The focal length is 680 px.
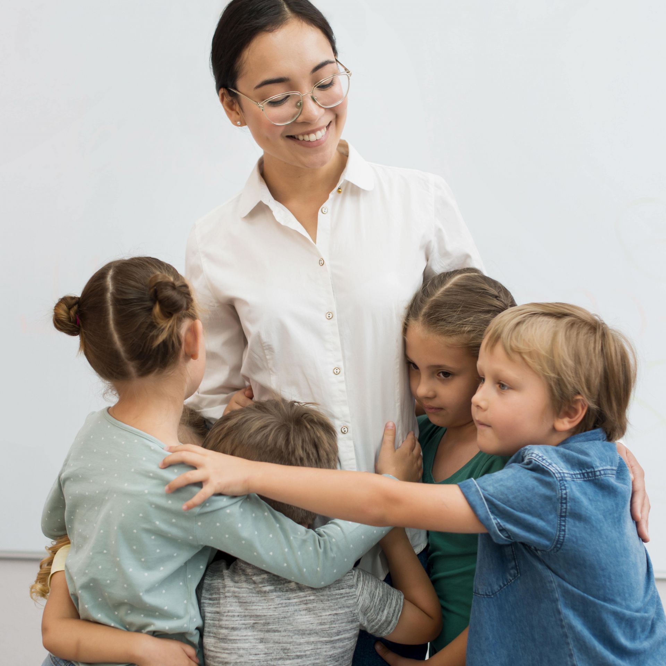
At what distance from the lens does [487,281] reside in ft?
4.36

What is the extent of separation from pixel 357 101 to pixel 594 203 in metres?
0.81

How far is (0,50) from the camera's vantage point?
2.24m

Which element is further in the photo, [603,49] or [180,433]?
[603,49]

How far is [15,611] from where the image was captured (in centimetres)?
246

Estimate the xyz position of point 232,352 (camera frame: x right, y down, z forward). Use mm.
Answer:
(-215, 43, 1459)

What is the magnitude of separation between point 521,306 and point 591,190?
3.87 ft

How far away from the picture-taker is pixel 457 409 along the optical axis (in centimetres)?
131

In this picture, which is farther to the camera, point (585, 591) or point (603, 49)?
point (603, 49)

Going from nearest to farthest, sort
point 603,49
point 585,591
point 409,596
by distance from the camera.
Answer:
point 585,591, point 409,596, point 603,49

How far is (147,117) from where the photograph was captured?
2.24m

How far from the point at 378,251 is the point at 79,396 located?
4.84 ft

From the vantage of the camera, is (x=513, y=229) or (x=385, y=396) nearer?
(x=385, y=396)

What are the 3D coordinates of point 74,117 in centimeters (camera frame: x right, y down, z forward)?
(-85, -71, 225)

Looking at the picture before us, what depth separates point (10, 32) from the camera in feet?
7.31

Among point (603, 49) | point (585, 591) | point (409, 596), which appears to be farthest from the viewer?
point (603, 49)

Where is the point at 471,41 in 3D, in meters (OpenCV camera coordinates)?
(0.43, -0.90, 2.10)

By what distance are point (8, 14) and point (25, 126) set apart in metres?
0.35

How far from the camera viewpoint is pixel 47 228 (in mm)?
2293

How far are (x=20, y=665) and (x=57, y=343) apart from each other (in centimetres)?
112

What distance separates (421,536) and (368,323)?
44 centimetres

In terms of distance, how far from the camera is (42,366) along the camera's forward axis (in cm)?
235

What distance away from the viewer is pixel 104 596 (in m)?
1.07
